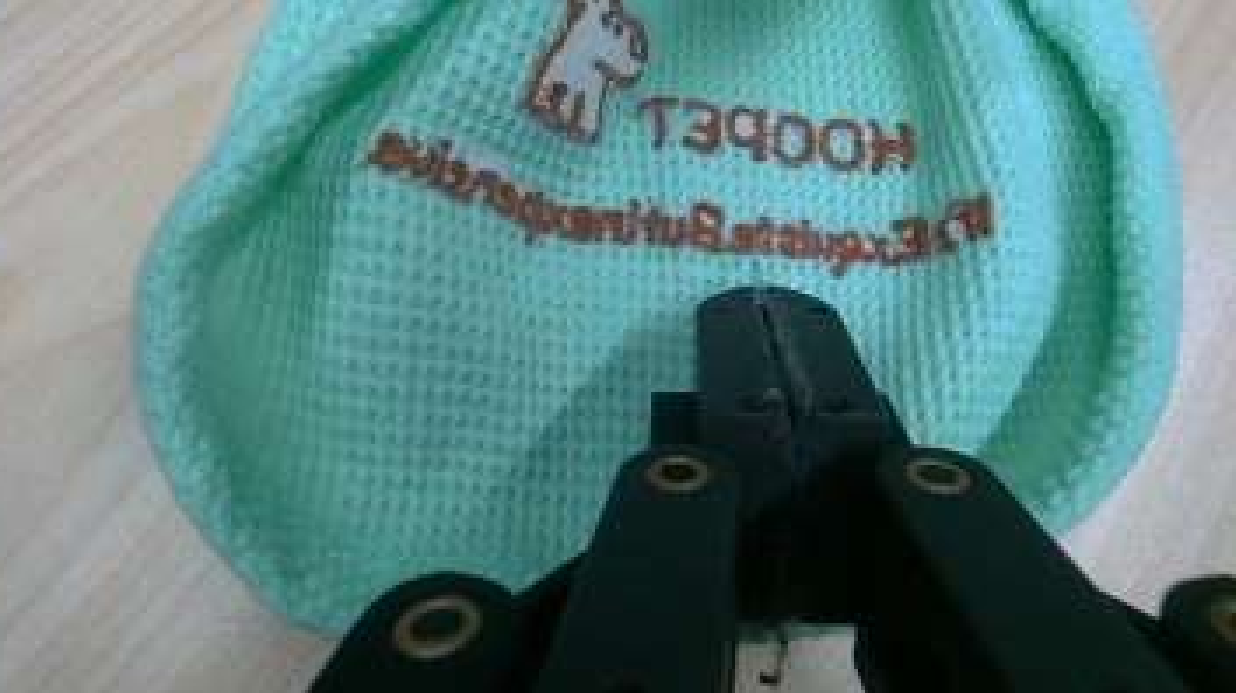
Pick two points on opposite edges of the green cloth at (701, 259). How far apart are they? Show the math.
Real span ~ 14.5 cm
Edge pixels: (148, 259), (1178, 259)
Apparent span = 1178 - 148 = 1030 px
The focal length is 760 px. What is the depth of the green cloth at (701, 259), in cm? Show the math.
Depth = focal length * real span / apparent span = 760 * 14.5 / 1030 = 10.7 cm
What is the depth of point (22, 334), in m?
0.107
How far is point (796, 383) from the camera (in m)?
0.079
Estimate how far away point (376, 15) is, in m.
0.091
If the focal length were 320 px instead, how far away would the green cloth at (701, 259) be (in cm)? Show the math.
Depth = focal length * real span / apparent span = 320 * 14.5 / 1030 = 4.5 cm
